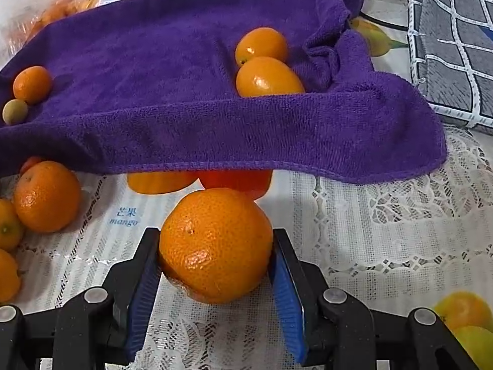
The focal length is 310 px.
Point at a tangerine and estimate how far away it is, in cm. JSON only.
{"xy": [216, 244], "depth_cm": 9.4}
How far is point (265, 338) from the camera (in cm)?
10.3
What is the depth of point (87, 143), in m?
0.166
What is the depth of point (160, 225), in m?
0.149
